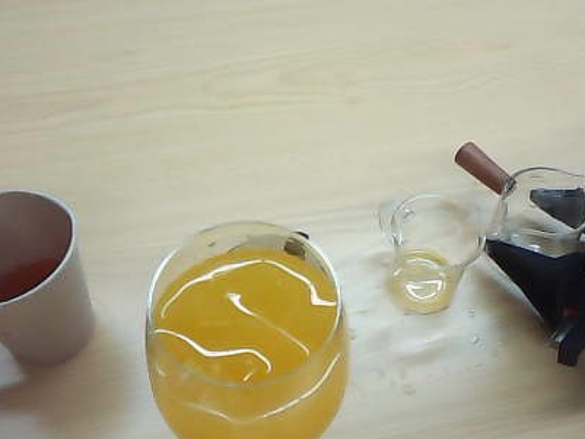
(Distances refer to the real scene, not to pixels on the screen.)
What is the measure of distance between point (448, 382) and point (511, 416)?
43 millimetres

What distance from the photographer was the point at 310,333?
230 mm

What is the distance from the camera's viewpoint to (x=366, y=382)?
0.415 m

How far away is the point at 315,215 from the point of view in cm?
49.6

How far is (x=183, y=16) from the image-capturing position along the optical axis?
2.082 ft

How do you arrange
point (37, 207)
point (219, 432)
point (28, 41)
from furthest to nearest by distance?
point (28, 41), point (37, 207), point (219, 432)

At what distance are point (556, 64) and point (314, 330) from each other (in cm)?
47.9

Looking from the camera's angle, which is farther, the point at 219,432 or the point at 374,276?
the point at 374,276

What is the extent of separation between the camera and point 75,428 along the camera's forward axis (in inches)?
15.67

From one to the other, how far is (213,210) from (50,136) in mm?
150

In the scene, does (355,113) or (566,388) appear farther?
(355,113)

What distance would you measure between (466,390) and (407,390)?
0.038m

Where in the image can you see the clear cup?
(429, 253)

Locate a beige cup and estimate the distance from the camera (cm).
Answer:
(21, 277), 42.0 cm

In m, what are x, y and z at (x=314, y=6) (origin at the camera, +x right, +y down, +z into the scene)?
(0.022, -0.205, 0.648)

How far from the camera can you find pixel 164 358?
0.225m

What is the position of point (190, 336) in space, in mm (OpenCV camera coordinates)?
(-36, 41, 233)

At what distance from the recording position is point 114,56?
0.599m

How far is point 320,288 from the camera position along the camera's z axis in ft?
0.774
